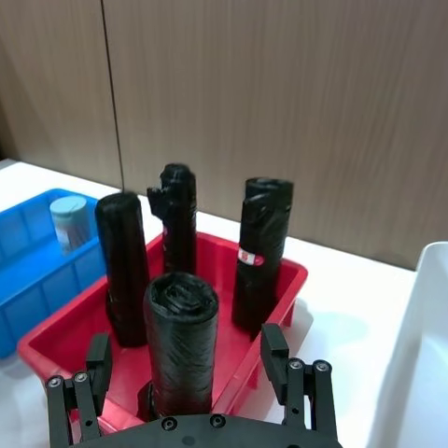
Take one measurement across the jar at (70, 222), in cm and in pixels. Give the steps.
Real size ≈ 4.7 cm
Edges: (54, 227), (88, 218)
Size in pixels = √((88 - 54)² + (227 - 218)²) = 35 px
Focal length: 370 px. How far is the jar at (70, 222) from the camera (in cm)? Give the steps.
Distance from the camera = focal length × real size / size in pixels = 370 × 4.7 / 35 = 49.7 cm
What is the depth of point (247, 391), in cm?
33.6
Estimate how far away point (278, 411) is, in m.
0.329
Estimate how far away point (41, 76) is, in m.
0.722
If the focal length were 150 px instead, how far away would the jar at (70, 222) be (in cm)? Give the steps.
Distance from the camera = focal length × real size / size in pixels = 150 × 4.7 / 35 = 20.1 cm
